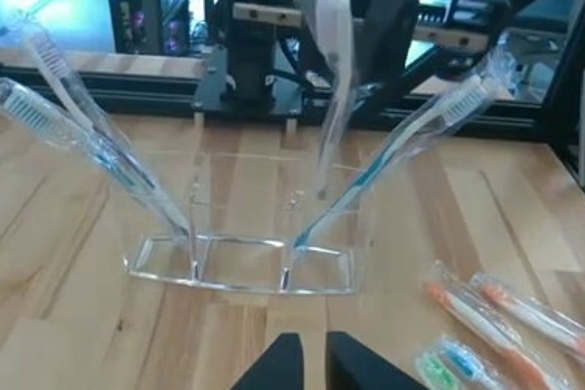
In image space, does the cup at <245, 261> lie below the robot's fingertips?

no

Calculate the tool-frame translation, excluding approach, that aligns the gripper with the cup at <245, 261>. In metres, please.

0.032 m left, 0.087 m down

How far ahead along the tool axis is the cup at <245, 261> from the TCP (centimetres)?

approx. 28.7 cm

